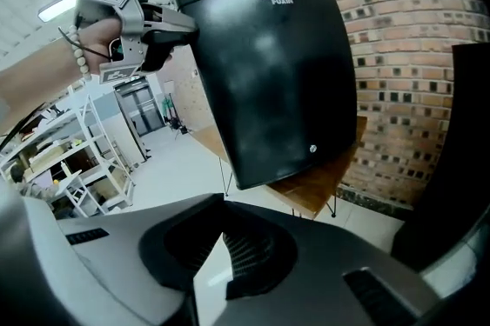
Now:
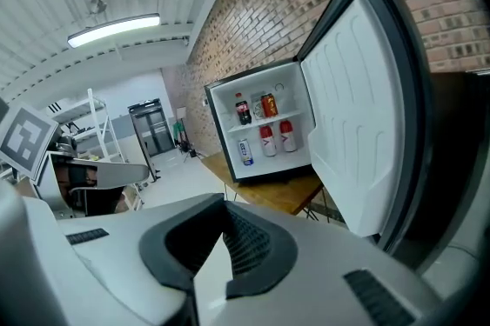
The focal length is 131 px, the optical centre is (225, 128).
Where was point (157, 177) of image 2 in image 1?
[147, 157]
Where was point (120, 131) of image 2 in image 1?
[104, 111]
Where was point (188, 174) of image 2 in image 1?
[180, 151]
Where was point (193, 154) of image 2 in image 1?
[184, 130]
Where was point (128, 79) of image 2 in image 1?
hidden
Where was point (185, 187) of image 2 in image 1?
[177, 165]
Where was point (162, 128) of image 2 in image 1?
[150, 106]
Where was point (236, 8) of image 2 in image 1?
out of view
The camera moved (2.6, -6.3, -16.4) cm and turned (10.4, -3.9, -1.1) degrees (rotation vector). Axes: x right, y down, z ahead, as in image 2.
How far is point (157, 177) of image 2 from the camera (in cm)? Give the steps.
In image 1: (147, 157)
Lens distortion: too large to triangulate
Estimated depth: about 322.5 cm
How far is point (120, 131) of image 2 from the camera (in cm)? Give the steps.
In image 1: (104, 111)
Lens distortion: too large to triangulate
Estimated depth: about 267.9 cm
